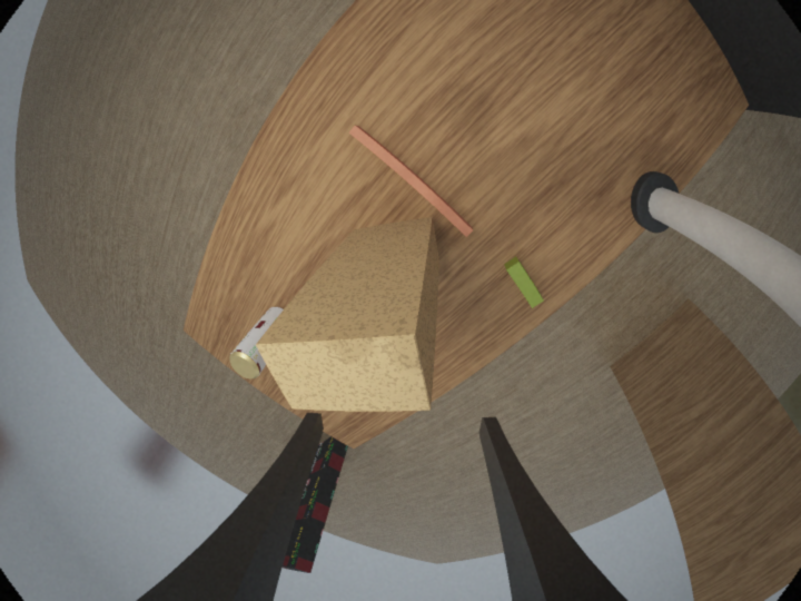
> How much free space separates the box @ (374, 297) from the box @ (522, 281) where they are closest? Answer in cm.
9.2
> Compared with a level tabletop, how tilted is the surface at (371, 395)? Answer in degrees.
0
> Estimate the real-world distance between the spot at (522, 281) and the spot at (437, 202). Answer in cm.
15.8
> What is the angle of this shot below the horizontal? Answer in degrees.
59
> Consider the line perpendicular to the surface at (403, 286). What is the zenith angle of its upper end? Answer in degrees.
90
